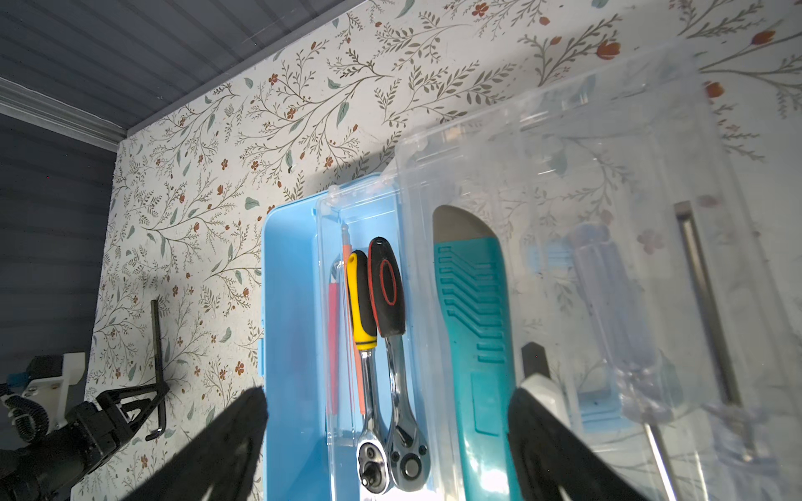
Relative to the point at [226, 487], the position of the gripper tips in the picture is higher.
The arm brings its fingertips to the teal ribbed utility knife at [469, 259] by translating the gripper 4.2 cm right, 1.9 cm up and 5.8 cm forward.
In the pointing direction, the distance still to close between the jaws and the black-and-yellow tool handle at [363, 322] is 9.2 cm.
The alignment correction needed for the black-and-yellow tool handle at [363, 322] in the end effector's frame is 1.4 cm left and 4.7 cm down.
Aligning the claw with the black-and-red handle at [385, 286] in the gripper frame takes 0.1 cm right and 2.2 cm down.
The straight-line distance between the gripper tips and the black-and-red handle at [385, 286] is 10.0 cm.
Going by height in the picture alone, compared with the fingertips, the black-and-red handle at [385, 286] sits higher.
